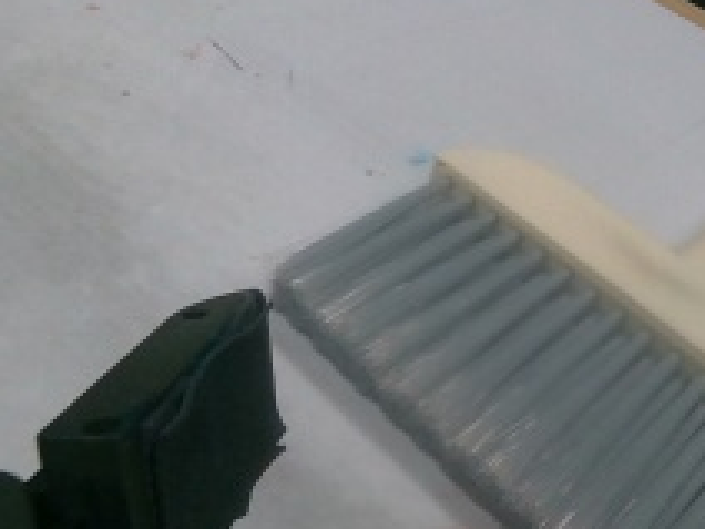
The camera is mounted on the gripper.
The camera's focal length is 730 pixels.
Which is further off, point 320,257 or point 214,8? Comparing point 320,257 with point 214,8, the object at greater depth is point 214,8.
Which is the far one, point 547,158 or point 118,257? Depth comparison of point 547,158 and point 118,257: the farther is point 547,158.
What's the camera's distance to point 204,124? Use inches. Point 204,124 lies at roughly 10.0 in from the camera.
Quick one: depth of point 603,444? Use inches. Point 603,444 appears at a camera distance of 6.4 in.
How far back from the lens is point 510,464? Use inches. Along the camera's viewing axis, point 510,464 is 6.3 in out.
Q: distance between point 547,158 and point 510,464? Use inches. Point 547,158 and point 510,464 sit about 6.0 in from each other.
